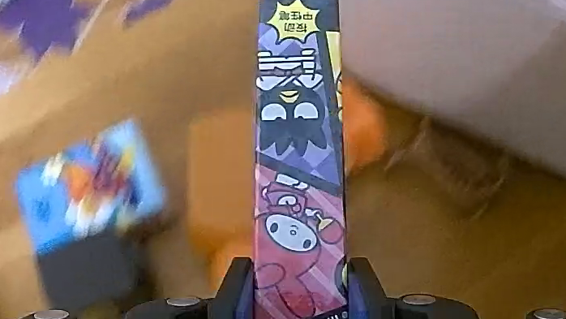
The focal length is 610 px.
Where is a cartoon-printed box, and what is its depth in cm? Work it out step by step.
Position in the image: (301, 305)
Edges: (254, 215), (343, 214)
Apparent size = √((343 − 254)² + (215 − 214)²) = 89 px
True size ≈ 2.0 cm
Depth = focal length × true size ÷ apparent size = 610 × 2.0 ÷ 89 = 13.7 cm
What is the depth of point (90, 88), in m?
0.315
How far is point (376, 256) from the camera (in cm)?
27.1
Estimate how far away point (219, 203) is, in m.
0.240
